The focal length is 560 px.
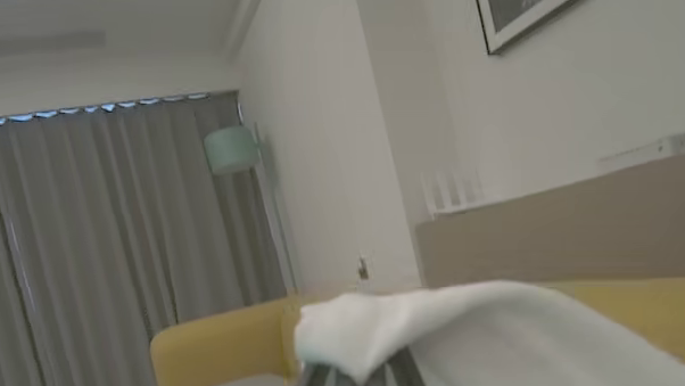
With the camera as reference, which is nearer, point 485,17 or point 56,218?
point 485,17

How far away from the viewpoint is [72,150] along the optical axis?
3.500m

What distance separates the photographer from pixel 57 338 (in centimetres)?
325.4

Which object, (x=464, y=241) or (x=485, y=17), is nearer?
(x=464, y=241)

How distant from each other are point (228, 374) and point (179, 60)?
215.4 centimetres

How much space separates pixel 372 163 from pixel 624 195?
116.5cm

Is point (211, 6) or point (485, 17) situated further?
point (211, 6)

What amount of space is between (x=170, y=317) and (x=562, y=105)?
273.5cm

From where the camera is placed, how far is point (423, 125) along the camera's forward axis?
2087 millimetres

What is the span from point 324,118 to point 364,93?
0.446m

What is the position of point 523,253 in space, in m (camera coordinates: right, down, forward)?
(0.481, 0.159, 1.454)

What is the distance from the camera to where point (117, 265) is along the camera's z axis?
3450 mm

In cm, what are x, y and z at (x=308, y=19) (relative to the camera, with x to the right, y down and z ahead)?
(-14.3, -74.3, 257.1)

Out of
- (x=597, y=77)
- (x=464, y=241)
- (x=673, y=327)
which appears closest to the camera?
(x=673, y=327)

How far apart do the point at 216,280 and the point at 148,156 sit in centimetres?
89.9

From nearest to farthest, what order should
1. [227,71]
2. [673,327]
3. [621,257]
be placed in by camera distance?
[673,327] → [621,257] → [227,71]

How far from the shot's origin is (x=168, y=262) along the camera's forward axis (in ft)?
11.685

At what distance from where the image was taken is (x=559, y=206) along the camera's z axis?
4.314 ft

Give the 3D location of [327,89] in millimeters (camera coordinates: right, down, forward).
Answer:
(-63, -437, 2497)

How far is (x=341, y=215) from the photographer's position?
2.595 m

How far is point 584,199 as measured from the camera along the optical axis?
123.7 cm

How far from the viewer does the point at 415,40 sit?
2152mm

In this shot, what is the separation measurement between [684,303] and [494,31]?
1.312m
